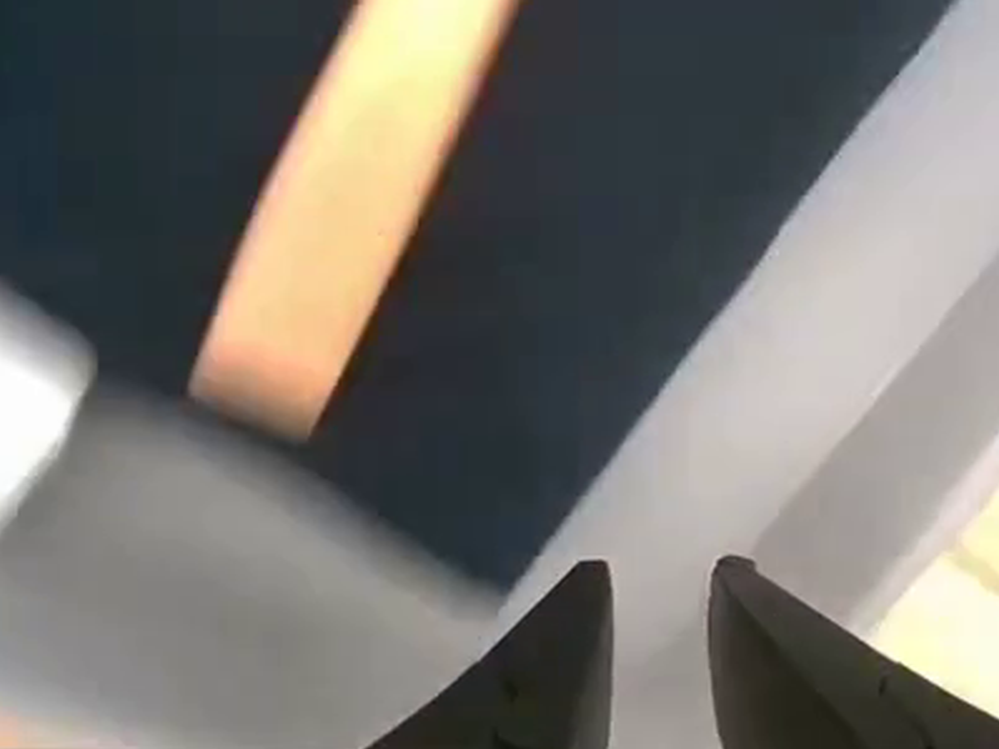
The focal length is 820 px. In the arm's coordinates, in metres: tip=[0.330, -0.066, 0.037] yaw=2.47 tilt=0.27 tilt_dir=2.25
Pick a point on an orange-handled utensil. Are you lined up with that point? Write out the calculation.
Orange-handled utensil: pixel (356, 191)
Going straight down, the gripper lands at: (574, 452)
Error right in the image ≈ -0.034 m
Error up in the image ≈ 0.049 m
Image right, in the arm's axes = (cos(yaw), sin(yaw)) = (cos(2.47), sin(2.47)) = (-0.783, 0.622)
Image up, in the arm's axes = (-sin(yaw), cos(yaw)) = (-0.622, -0.783)
Move = error right × image right + error up × image up = -0.034 × (-0.783, 0.622) + 0.049 × (-0.622, -0.783) = (-0.004, -0.060) m
Target = tip + move = (0.330, -0.066) + (-0.004, -0.060) = (0.326, -0.126) m
Length of the move = √((-0.004)² + (-0.060)²) = 0.060 m
Lined up (within 0.02 m)? 0.060 ≥ 0.02, so no
